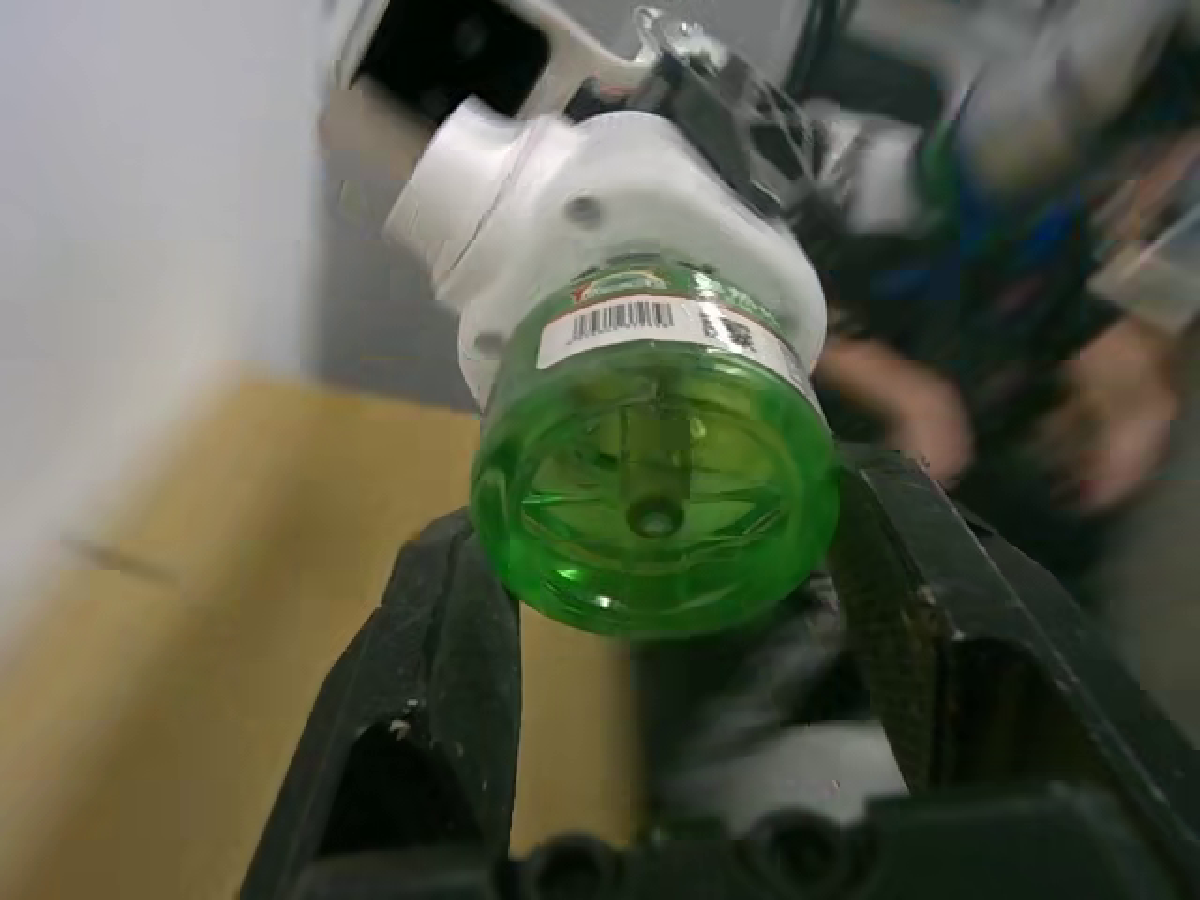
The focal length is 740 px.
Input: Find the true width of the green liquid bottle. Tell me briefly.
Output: Maybe 4.1cm.
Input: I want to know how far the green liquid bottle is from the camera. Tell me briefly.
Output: Roughly 8.6cm from the viewpoint.
